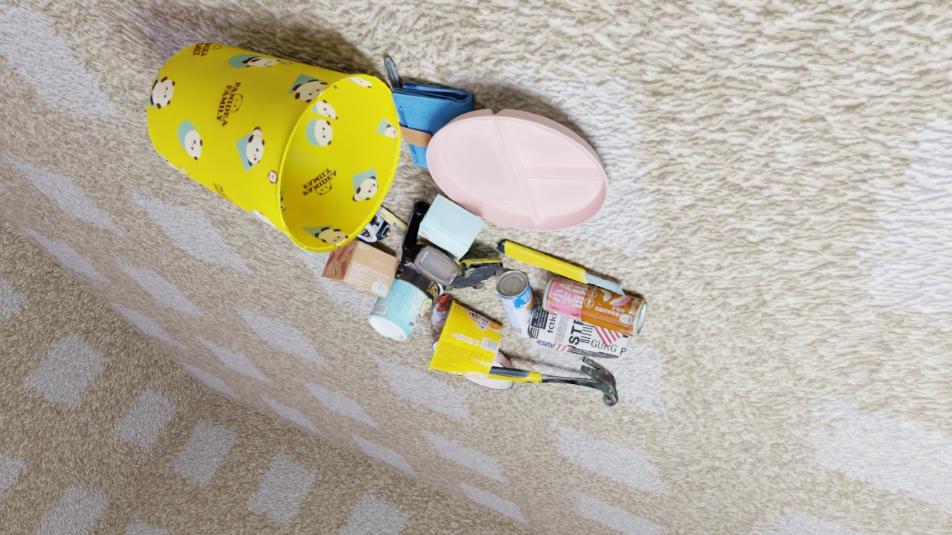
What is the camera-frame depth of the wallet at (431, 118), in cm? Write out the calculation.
Opposite edges: (425, 84), (425, 168)
Physical size across the line of sight ≈ 10.7 cm
Size in the image = 168 - 84 = 84 px
Focal length ≈ 680 px
Depth = focal length * physical size / size in the image = 680 * 10.7 / 84 = 86.6 cm
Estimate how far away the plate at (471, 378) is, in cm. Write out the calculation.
Opposite edges: (433, 350), (511, 364)
Physical size across the line of sight ≈ 16.7 cm
Size in the image = sqrt((511 - 433)^2 + (364 - 350)^2) = 79 px
Depth = focal length * physical size / size in the image = 680 * 16.7 / 79 = 143.7 cm
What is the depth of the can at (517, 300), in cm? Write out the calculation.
Opposite edges: (507, 271), (529, 338)
Physical size across the line of sight ≈ 11.7 cm
Size in the image = sqrt((529 - 507)^2 + (338 - 271)^2) = 71 px
Depth = focal length * physical size / size in the image = 680 * 11.7 / 71 = 112.1 cm
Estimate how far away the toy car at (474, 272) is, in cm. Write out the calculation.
Opposite edges: (444, 289), (501, 260)
Physical size across the line of sight ≈ 10.4 cm
Size in the image = sqrt((501 - 444)^2 + (289 - 260)^2) = 64 px
Depth = focal length * physical size / size in the image = 680 * 10.4 / 64 = 110.5 cm
